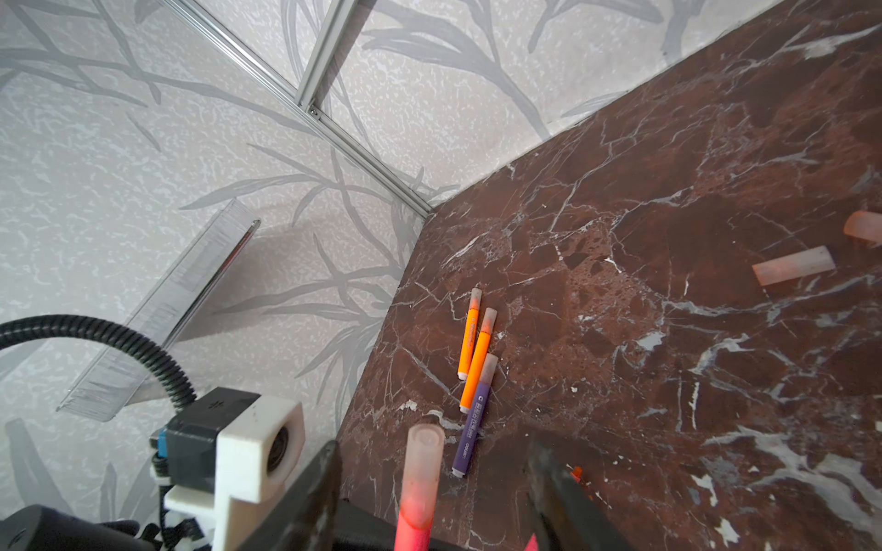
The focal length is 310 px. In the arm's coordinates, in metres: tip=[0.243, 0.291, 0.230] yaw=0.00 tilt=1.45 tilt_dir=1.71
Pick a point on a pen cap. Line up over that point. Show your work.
Pen cap: at (424, 435)
Spot straight below the gripper: (425, 455)
Gap right in the picture ≈ 0.008 m
Gap up in the picture ≈ 0.000 m
Picture right, in the arm's axes = (cos(yaw), sin(yaw)) = (cos(0.00), sin(0.00)) = (1.000, 0.000)
Picture up, in the arm's axes = (-sin(yaw), cos(yaw)) = (0.000, 1.000)
Move = gap right * picture right + gap up * picture up = 0.008 * (1.000, 0.000) + 0.000 * (0.000, 1.000) = (0.008, 0.000) m
Goal = tip + move = (0.243, 0.291) + (0.008, 0.000) = (0.251, 0.291) m
Distance to move = sqrt(0.008^2 + 0.000^2) = 0.008 m
Lined up before moving (within 0.02 m)? 0.008 < 0.02, so yes
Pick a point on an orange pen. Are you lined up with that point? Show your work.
Orange pen: at (466, 352)
Spot straight below the gripper: (425, 455)
Gap right in the picture ≈ -0.143 m (measured in the arm's xy plane; from this camera angle, the point appears right of the landing spot)
Gap up in the picture ≈ 0.236 m
Picture right, in the arm's axes = (cos(yaw), sin(yaw)) = (cos(0.00), sin(0.00)) = (1.000, 0.000)
Picture up, in the arm's axes = (-sin(yaw), cos(yaw)) = (0.000, 1.000)
Move = gap right * picture right + gap up * picture up = -0.143 * (1.000, 0.000) + 0.236 * (0.000, 1.000) = (-0.143, 0.236) m
Goal = tip + move = (0.243, 0.291) + (-0.143, 0.236) = (0.100, 0.527) m
Distance to move = sqrt((-0.143)^2 + 0.236^2) = 0.276 m
Lined up (within 0.02 m)? 0.276 >= 0.02, so no
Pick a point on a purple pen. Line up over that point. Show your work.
Purple pen: at (482, 393)
Spot straight below the gripper: (425, 455)
Gap right in the picture ≈ -0.130 m (measured in the arm's xy plane; from this camera angle, the point appears right of the landing spot)
Gap up in the picture ≈ 0.172 m
Picture right, in the arm's axes = (cos(yaw), sin(yaw)) = (cos(0.00), sin(0.00)) = (1.000, 0.000)
Picture up, in the arm's axes = (-sin(yaw), cos(yaw)) = (0.000, 1.000)
Move = gap right * picture right + gap up * picture up = -0.130 * (1.000, 0.000) + 0.172 * (0.000, 1.000) = (-0.130, 0.172) m
Goal = tip + move = (0.243, 0.291) + (-0.130, 0.172) = (0.113, 0.463) m
Distance to move = sqrt((-0.130)^2 + 0.172^2) = 0.216 m
Lined up before moving (within 0.02 m)? 0.216 >= 0.02, so no
